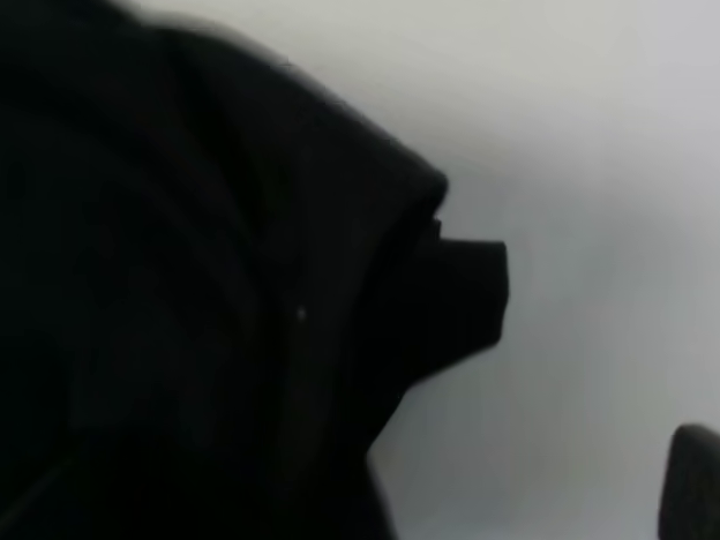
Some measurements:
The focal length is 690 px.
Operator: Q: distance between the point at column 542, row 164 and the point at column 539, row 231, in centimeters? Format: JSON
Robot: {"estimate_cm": 1.7}
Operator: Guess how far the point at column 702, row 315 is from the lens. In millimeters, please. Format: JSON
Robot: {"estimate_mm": 183}
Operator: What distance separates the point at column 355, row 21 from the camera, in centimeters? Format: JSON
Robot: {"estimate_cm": 17.3}
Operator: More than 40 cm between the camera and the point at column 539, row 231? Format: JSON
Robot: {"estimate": false}
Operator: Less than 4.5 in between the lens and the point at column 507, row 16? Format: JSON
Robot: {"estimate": false}
